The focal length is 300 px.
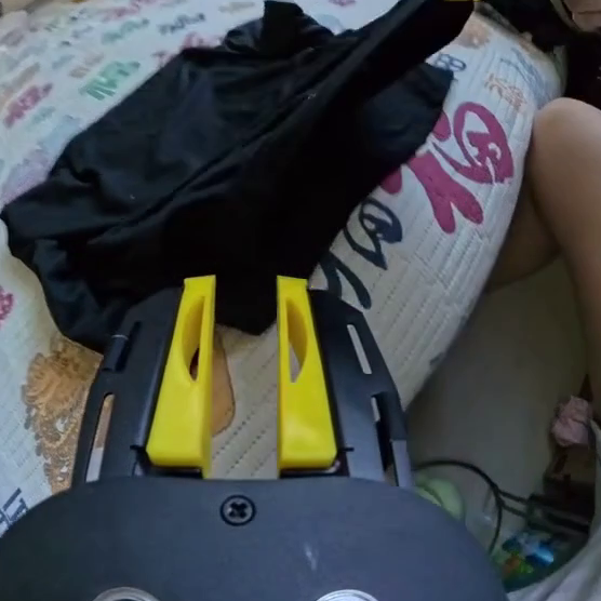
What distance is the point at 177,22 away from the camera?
402 mm

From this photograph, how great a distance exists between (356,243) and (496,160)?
21.5 cm

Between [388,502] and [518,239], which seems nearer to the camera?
[388,502]

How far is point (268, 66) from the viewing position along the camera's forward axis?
11.79 inches

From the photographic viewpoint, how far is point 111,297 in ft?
0.743

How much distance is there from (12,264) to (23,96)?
1.675 feet

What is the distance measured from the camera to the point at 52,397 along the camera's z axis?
21.3cm

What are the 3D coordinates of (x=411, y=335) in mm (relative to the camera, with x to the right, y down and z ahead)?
(94, 30, 250)

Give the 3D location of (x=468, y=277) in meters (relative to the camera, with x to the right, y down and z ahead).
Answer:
(0.165, -0.019, 0.276)

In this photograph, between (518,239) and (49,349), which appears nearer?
(49,349)

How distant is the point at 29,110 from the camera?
357 millimetres

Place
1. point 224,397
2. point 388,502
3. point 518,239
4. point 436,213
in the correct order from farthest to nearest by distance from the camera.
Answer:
1. point 518,239
2. point 436,213
3. point 224,397
4. point 388,502

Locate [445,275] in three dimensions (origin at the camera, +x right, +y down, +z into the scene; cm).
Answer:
(13.4, -2.1, 26.4)

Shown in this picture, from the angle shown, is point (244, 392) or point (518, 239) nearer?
point (244, 392)

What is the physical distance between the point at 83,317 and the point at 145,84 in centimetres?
32.0

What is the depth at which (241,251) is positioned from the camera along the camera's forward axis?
0.230 m

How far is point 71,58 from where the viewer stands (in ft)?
1.330

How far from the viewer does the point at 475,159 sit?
0.942 ft

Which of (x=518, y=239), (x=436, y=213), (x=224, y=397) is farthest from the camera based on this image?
(x=518, y=239)

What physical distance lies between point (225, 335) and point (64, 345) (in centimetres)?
16.5

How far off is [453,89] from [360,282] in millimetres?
310

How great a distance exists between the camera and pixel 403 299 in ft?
0.821

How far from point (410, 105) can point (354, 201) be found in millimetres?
169
